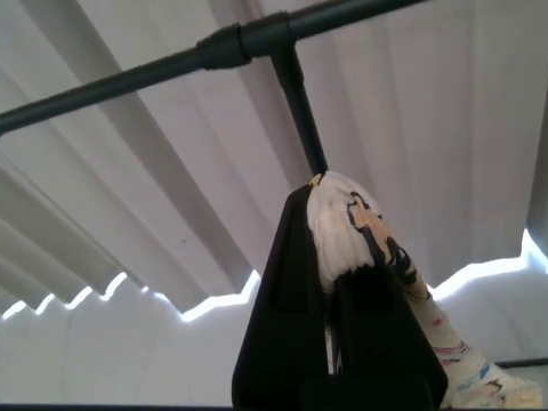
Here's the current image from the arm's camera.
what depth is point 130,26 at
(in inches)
Point 130,26 sits about 28.9 inches away.

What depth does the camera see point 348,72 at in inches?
I'd say 30.8 inches.

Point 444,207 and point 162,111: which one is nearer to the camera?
Point 162,111 sits closer.

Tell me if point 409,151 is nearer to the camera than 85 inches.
Yes.

